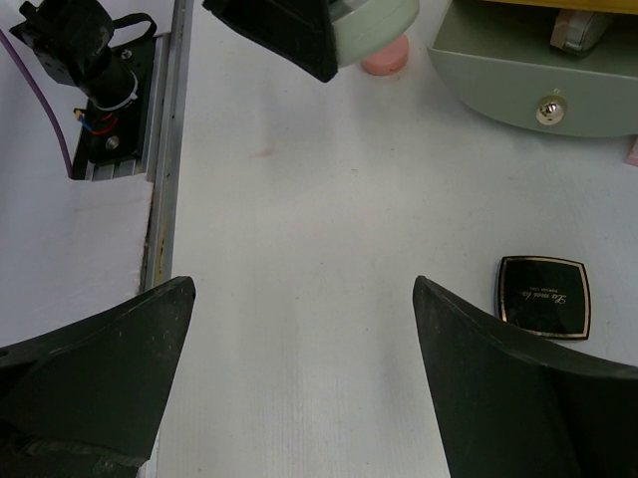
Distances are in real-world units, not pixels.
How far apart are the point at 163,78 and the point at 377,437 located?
0.51m

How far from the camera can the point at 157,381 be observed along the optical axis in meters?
0.12

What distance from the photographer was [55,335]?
0.09 m

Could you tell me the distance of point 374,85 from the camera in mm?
441

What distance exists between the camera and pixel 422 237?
36.5cm

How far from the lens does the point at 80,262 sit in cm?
43.8

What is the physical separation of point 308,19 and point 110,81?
35.6 centimetres

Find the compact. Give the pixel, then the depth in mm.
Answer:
(543,296), 306 mm

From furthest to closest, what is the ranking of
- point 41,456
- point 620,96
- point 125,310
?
point 620,96 → point 125,310 → point 41,456

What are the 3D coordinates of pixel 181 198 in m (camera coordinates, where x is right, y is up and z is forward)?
(-0.156, 0.052, 0.441)

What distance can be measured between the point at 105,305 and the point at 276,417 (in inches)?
8.68

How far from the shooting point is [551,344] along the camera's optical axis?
0.09m

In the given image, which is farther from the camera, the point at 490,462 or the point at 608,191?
the point at 608,191

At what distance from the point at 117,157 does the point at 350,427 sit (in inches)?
16.16

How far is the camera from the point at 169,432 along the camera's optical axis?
1.144ft

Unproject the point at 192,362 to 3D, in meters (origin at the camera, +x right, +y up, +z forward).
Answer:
(-0.120, -0.112, 0.368)

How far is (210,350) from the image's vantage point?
1.210ft

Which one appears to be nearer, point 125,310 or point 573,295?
point 125,310

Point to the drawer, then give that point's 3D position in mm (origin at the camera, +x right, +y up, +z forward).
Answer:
[539, 80], at (174, 130, 304)
